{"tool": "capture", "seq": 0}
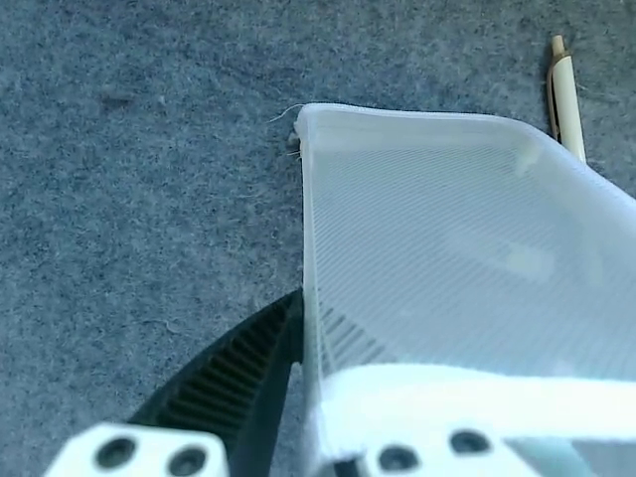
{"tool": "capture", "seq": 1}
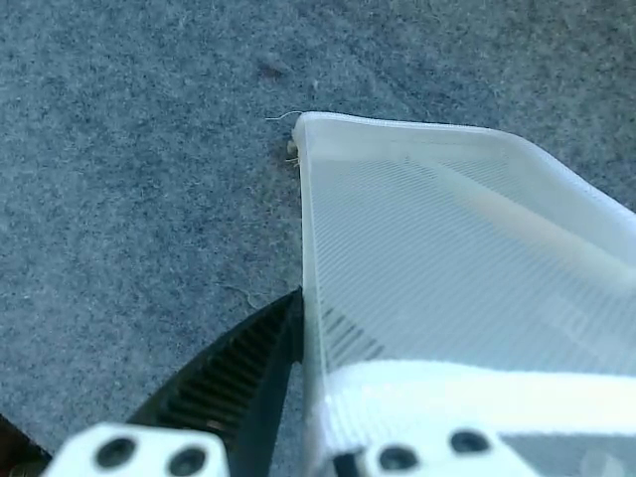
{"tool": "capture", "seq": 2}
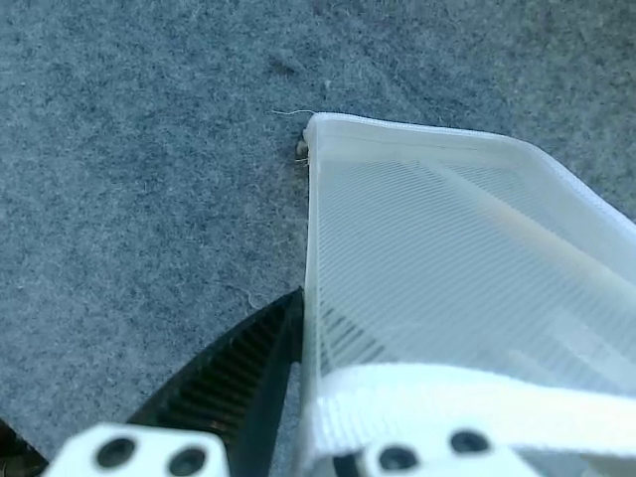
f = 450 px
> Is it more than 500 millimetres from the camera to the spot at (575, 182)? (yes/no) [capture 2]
No.
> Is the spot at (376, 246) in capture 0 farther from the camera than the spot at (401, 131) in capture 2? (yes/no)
No.
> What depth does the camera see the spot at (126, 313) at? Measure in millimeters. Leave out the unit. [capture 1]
271
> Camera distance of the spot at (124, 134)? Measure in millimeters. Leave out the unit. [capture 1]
276
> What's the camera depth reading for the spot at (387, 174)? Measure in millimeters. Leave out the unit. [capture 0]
237
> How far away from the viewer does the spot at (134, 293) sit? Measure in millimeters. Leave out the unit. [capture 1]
272
